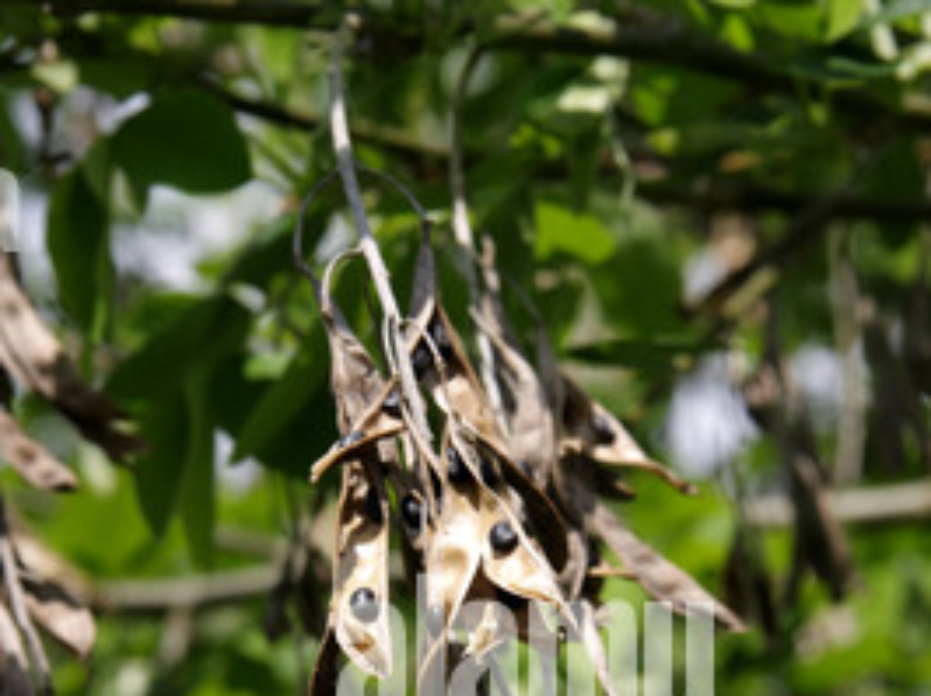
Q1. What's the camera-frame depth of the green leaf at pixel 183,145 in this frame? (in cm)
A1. Approximately 59.2 centimeters

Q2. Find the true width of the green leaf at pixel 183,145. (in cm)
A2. Approximately 1.9 centimeters

